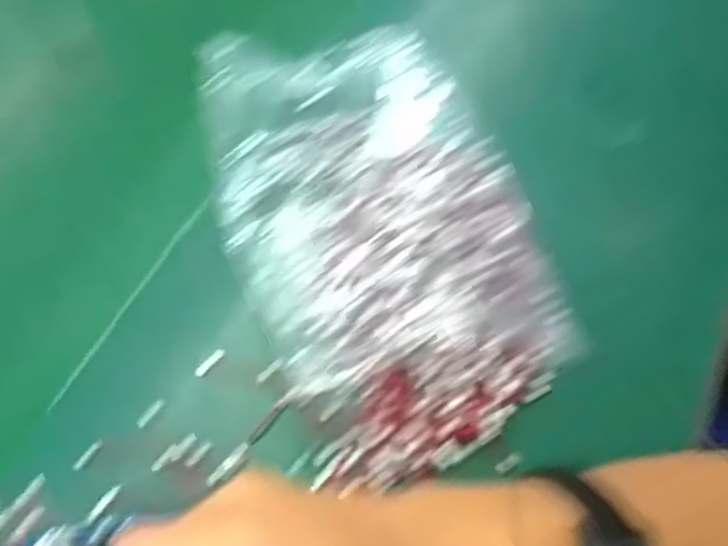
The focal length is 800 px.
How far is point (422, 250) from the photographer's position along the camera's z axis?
0.408 m

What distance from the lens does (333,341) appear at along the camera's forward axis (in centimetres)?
39.6

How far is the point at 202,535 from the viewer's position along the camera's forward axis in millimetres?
252

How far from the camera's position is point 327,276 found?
424mm

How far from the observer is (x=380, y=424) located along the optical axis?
15.33 inches

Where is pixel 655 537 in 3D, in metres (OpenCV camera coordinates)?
(0.161, 0.149, 0.439)

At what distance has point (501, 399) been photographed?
398mm

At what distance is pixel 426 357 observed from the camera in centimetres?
39.5

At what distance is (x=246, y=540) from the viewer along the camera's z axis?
25.1cm

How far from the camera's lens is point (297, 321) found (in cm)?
42.2
